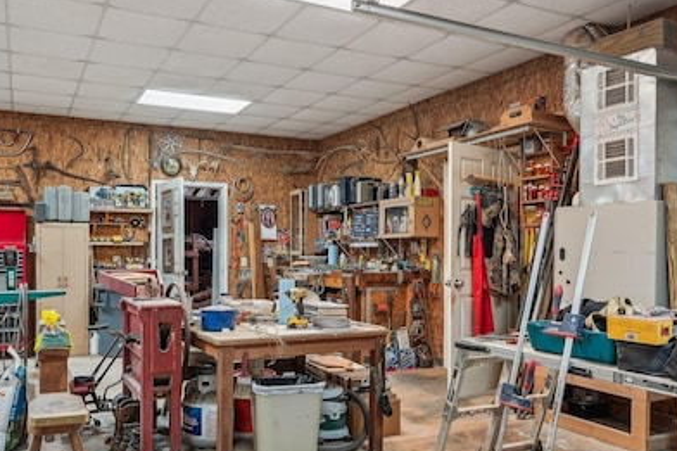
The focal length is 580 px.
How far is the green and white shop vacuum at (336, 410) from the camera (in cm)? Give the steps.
Opposite edges: (331, 384), (335, 441)
True size ≈ 35.7 cm
Apparent size = √((335 - 331)² + (441 - 384)²) = 57 px
Depth = focal length · true size / apparent size = 580 · 35.7 / 57 = 363.3 cm
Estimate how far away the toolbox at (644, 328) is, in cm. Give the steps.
Opposite edges: (606, 328), (673, 331)
True size ≈ 26.1 cm
Apparent size = √((673 - 606)² + (331 - 328)²) = 67 px
Depth = focal length · true size / apparent size = 580 · 26.1 / 67 = 225.9 cm
